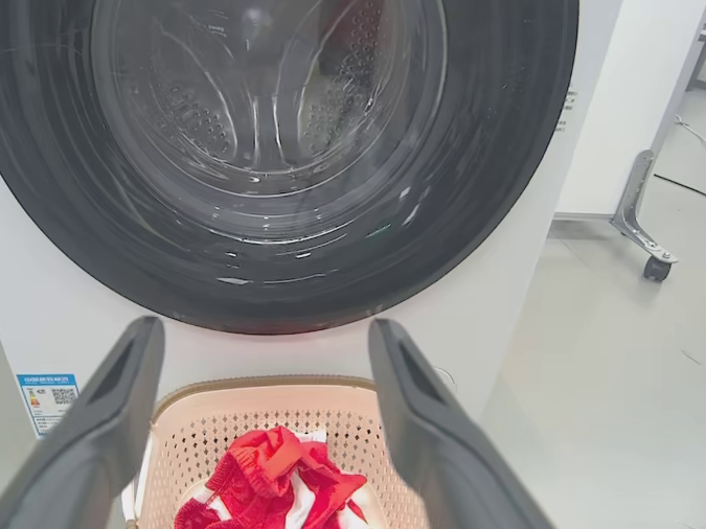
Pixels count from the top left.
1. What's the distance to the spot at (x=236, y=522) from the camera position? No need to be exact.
45 cm
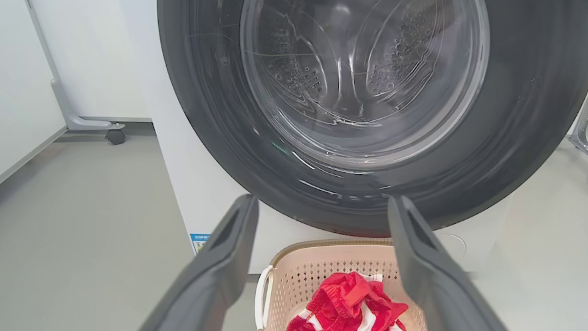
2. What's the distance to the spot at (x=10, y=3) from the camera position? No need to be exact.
94 cm
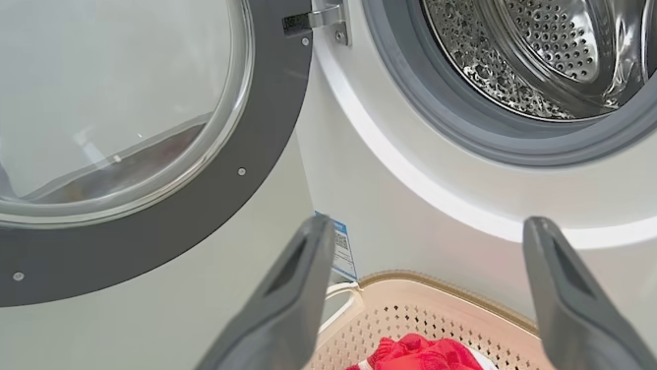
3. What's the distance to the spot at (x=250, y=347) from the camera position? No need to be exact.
8 cm
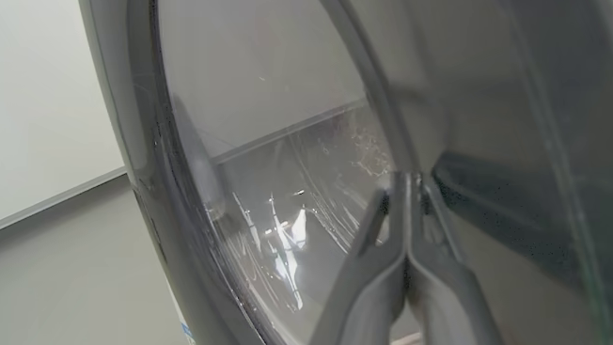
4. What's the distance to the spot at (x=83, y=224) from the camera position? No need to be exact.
115 cm
